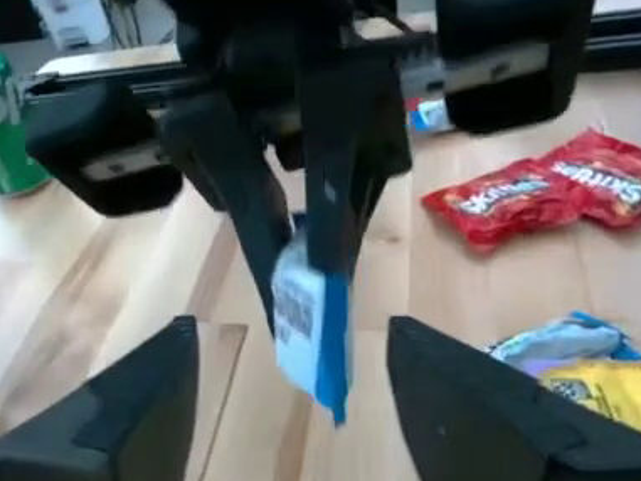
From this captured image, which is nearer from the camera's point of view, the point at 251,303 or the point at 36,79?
the point at 251,303

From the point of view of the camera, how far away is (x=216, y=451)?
253 millimetres

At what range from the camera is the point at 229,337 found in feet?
1.003

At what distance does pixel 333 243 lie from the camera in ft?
0.513

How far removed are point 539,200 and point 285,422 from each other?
0.200 meters

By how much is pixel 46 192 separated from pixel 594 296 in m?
0.416

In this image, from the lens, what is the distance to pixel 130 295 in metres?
0.340

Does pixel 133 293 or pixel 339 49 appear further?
pixel 133 293

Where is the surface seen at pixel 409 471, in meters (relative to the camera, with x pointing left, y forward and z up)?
(-0.037, 0.238, -0.099)

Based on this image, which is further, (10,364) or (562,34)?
(10,364)

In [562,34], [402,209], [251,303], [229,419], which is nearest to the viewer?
[562,34]

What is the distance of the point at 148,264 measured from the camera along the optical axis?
362 mm

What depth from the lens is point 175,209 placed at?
1.336 ft

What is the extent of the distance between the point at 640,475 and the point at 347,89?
13.1cm

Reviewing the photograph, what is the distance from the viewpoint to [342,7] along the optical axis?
184 mm

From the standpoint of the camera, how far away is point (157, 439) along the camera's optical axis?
7.1 centimetres

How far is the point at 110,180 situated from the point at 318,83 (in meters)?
0.100

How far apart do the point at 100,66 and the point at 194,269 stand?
413 mm

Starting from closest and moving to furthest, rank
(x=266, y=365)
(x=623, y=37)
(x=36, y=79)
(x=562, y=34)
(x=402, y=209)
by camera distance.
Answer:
(x=562, y=34), (x=266, y=365), (x=402, y=209), (x=623, y=37), (x=36, y=79)

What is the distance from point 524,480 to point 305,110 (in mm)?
123

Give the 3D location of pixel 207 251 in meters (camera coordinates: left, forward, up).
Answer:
(0.077, 0.366, -0.007)

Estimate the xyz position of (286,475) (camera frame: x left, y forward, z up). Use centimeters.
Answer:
(1.5, 24.2, -10.4)

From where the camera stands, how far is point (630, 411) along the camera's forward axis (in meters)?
0.216
